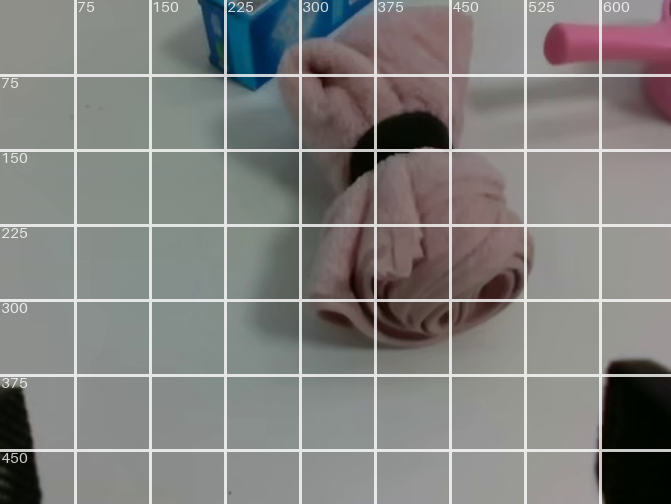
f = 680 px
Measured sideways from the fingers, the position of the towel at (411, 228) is 6.0 cm right.
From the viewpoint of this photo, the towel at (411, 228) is 29.0 cm away.
